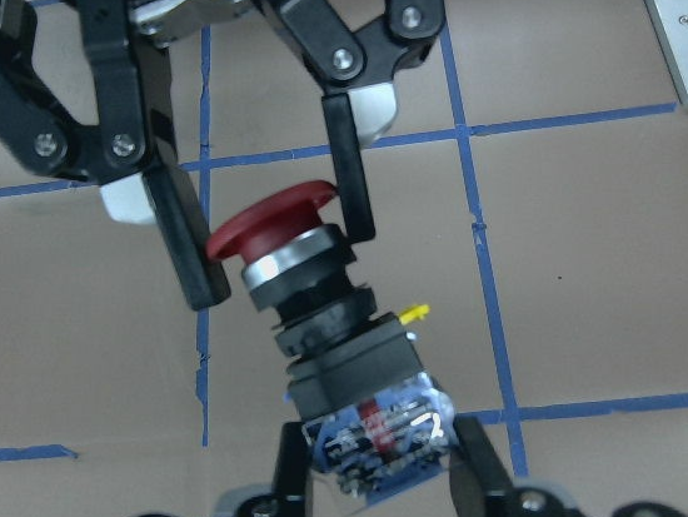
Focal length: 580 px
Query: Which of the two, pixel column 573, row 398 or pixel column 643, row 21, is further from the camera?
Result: Pixel column 643, row 21 is further away.
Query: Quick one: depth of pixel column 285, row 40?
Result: 0.145 metres or so.
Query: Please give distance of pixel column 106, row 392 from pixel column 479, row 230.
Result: Somewhere around 0.336 metres.
